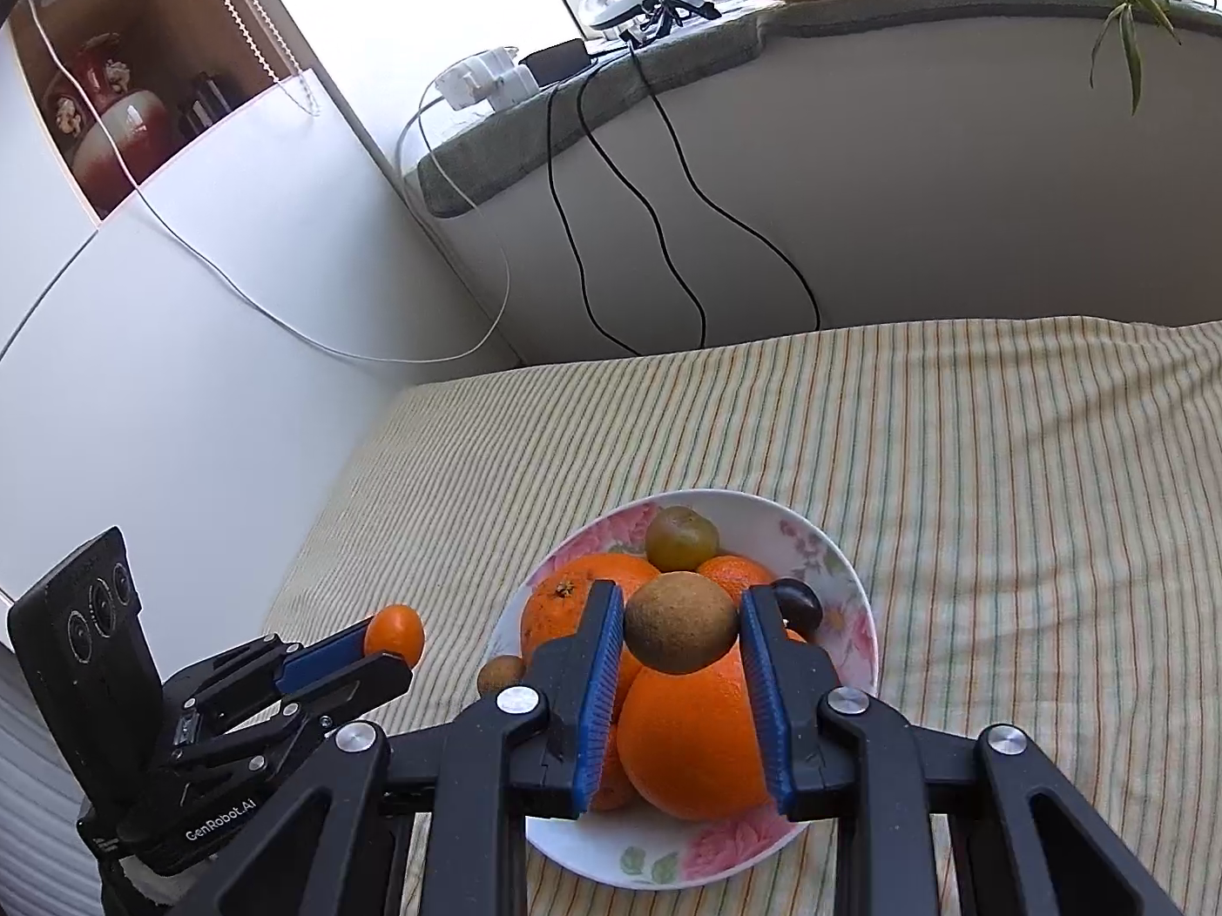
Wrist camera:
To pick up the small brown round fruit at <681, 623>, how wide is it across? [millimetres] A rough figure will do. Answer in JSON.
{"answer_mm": 24}
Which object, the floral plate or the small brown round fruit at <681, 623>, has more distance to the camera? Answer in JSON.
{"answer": "floral plate"}
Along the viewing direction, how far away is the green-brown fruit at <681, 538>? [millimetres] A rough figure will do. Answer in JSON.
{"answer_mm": 224}
